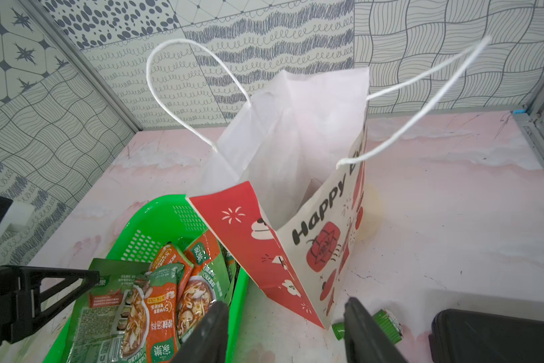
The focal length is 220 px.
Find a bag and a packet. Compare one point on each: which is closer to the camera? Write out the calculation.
Bag: pixel (256, 207), depth ≈ 20.5 cm
Packet: pixel (98, 322), depth ≈ 34.4 cm
Comparison: 20.5 < 34.4
Answer: bag
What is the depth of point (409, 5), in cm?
43.3
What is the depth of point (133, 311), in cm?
35.7
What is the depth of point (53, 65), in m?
0.644
